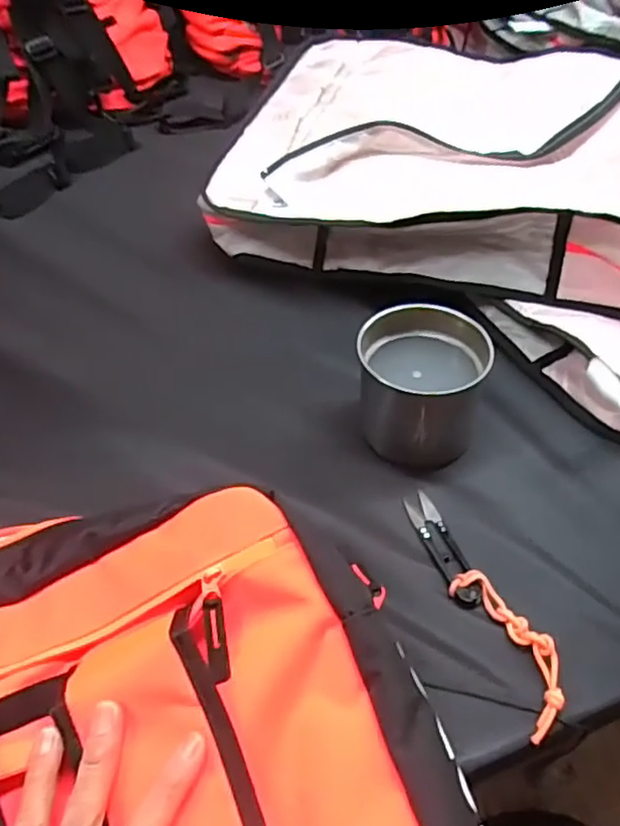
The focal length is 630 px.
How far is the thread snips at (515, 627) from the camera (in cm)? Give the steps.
Opposite edges: (418, 490), (550, 729)
Actual size ≈ 19.0 cm
Size in pixels = √((550 - 418)² + (729 - 490)²) = 273 px
Depth = focal length · actual size / size in pixels = 630 · 19.0 / 273 = 43.8 cm
